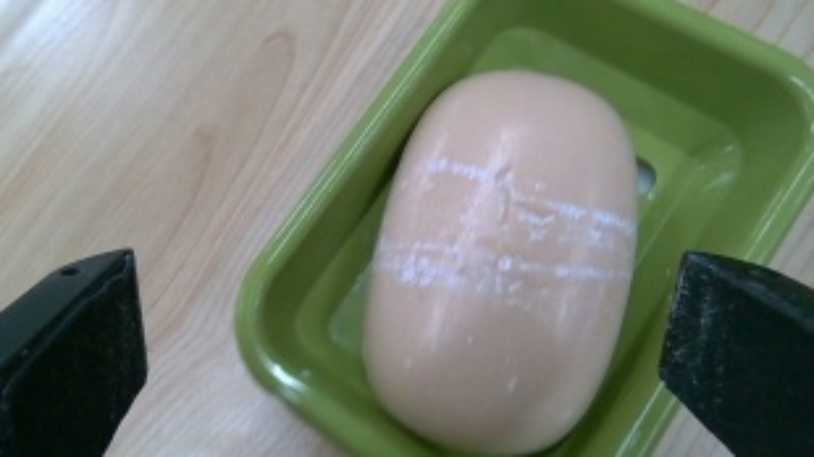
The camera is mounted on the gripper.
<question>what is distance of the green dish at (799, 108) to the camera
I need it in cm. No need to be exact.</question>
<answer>12 centimeters</answer>
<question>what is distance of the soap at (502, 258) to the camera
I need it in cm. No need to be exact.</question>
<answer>12 centimeters</answer>
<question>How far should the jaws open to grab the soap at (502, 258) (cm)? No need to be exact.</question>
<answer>6 centimeters</answer>
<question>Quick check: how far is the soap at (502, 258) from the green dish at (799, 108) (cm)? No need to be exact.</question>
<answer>7 centimeters</answer>
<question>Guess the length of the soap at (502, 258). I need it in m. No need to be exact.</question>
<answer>0.09 meters</answer>
